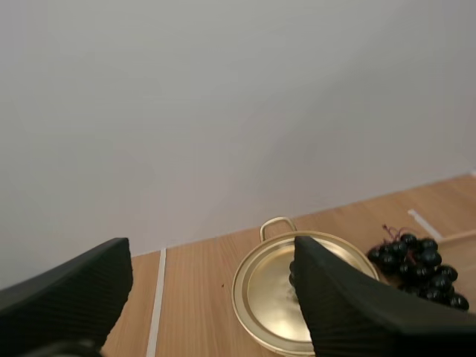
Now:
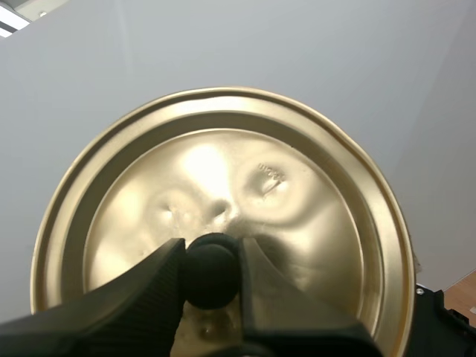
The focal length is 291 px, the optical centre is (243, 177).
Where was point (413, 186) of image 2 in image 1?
[415, 42]
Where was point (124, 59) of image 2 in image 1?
out of view
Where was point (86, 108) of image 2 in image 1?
out of view
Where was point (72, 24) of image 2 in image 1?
out of view
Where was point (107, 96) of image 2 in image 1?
out of view
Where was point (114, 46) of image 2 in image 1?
out of view
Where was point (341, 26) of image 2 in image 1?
out of view
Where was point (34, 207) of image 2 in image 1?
out of view
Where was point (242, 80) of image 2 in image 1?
out of view
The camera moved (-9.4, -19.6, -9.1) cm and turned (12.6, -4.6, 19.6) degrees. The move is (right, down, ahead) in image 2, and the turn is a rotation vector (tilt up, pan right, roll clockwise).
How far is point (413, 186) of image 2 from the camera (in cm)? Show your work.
Same point in image 1: (415, 42)
Lens distortion: small
Corrected for the turn = (415, 42) rotated by (-12.6, 4.6, -19.6) degrees = (387, 59)
Shift in y = 59 - 186 = -127 px
Pixels from centre = 59 - 177 = -118 px
Depth = (focal length * move down - pixels from centre * move ahead) / shift = (291 * (-19.6) - (-118) * (-9.1)) / (-127) = (-5703.6 - 1073.8) / (-127) = -6777.4 / (-127) = 53.4 cm
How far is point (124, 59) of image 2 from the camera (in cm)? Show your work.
Same point in image 1: out of view, so can't triangulate
Depth by eye ~ 39.0 cm
